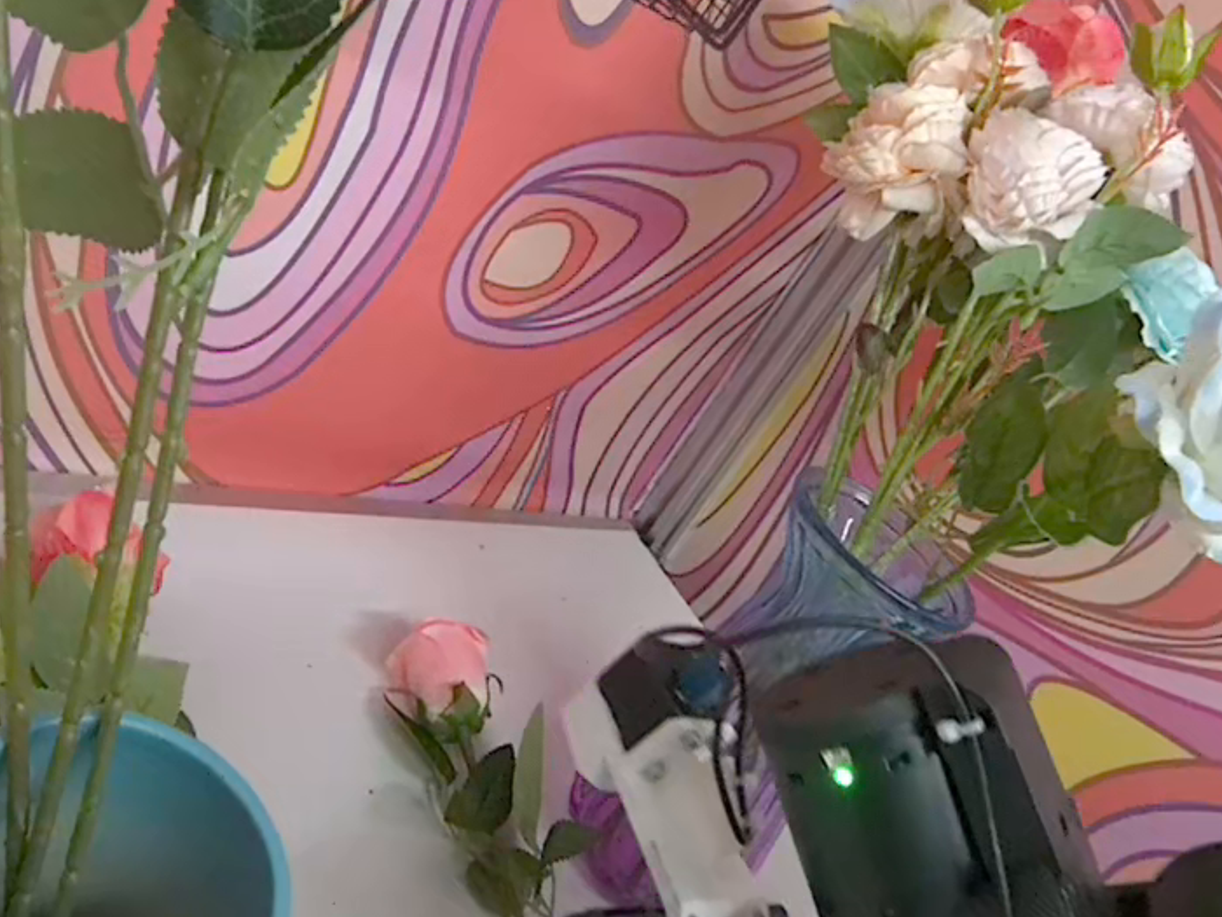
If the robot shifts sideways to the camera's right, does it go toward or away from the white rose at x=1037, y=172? toward
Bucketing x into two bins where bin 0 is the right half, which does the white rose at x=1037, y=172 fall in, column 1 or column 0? column 0
